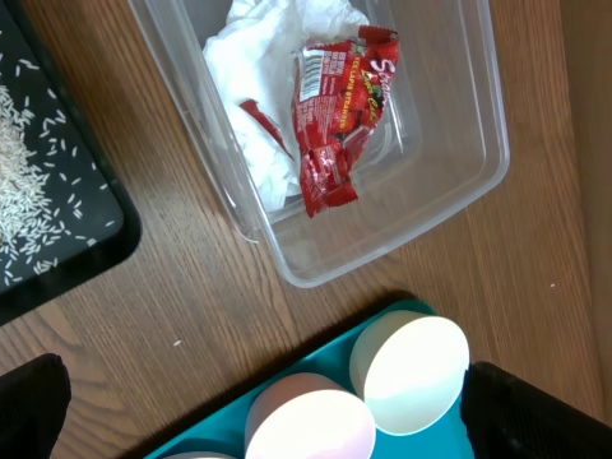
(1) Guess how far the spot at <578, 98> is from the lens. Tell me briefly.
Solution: In camera coordinates, the spot at <578, 98> has a depth of 0.47 m.
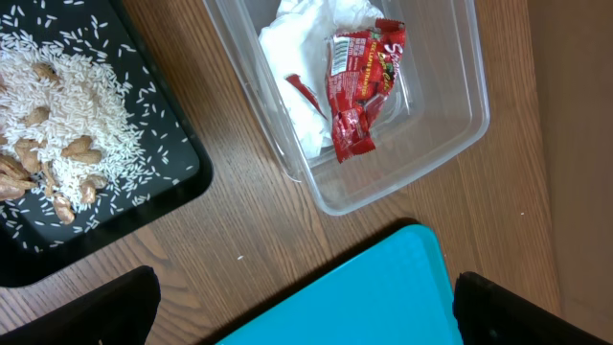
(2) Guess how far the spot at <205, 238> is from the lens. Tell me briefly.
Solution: In camera coordinates, the spot at <205, 238> has a depth of 0.32 m.
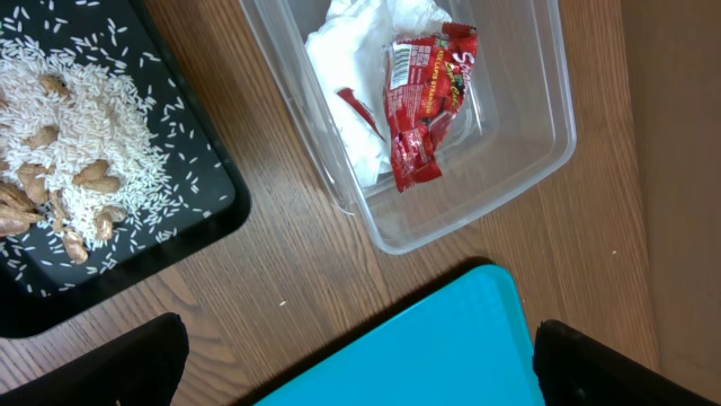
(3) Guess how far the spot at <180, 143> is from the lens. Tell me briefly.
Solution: In camera coordinates, the spot at <180, 143> has a depth of 0.28 m.
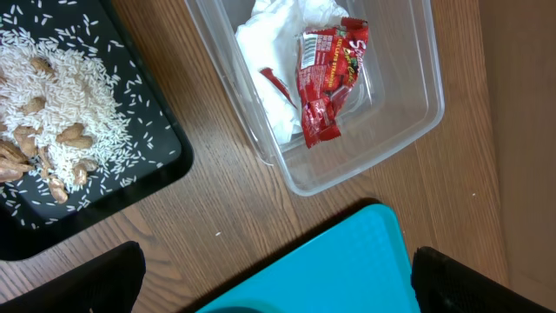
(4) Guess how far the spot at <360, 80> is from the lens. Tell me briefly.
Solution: In camera coordinates, the spot at <360, 80> has a depth of 0.36 m.
